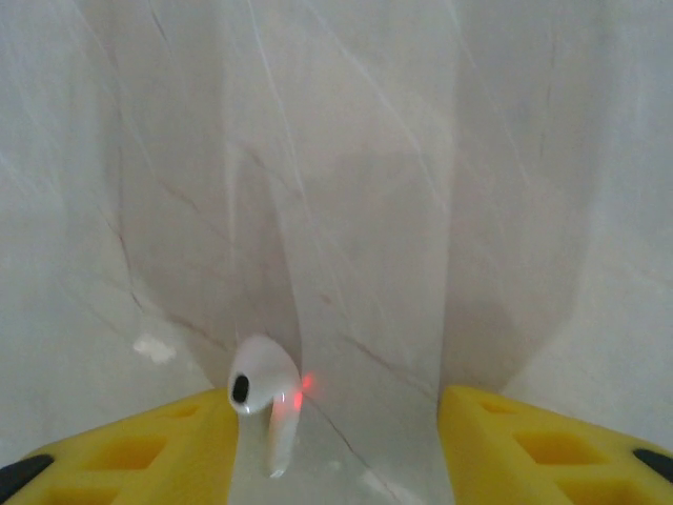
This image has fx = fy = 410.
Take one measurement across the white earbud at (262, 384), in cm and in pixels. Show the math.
Real size ~ 2.6 cm
Edges: (240, 343), (293, 440)
Size in pixels = sqrt((293 - 240)**2 + (440 - 343)**2) = 111 px
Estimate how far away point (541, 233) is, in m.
0.09
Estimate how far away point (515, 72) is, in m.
0.08
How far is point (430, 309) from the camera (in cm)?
9.0
